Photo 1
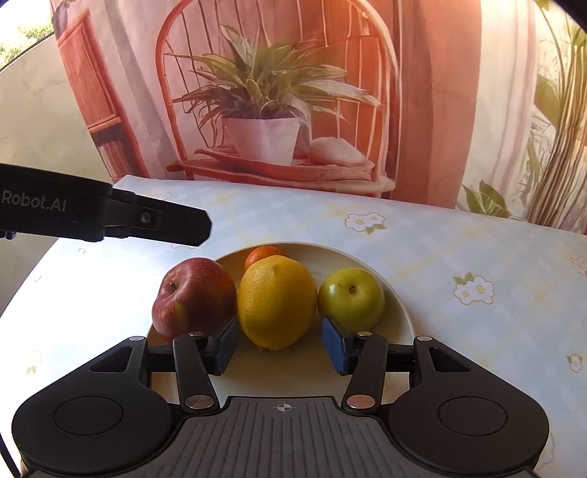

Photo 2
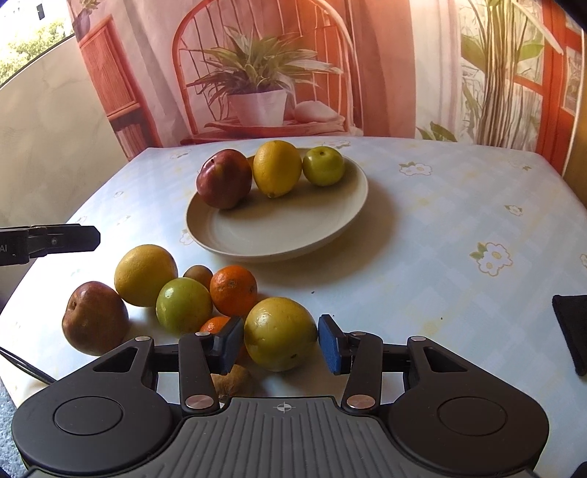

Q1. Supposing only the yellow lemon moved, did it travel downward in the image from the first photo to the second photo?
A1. no

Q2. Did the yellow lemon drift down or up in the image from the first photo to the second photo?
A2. up

